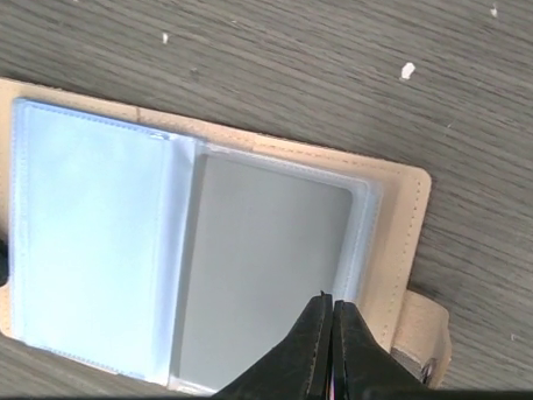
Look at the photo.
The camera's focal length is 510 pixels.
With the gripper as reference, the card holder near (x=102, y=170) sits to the left.
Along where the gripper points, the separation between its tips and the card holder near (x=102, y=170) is 0.05 meters.
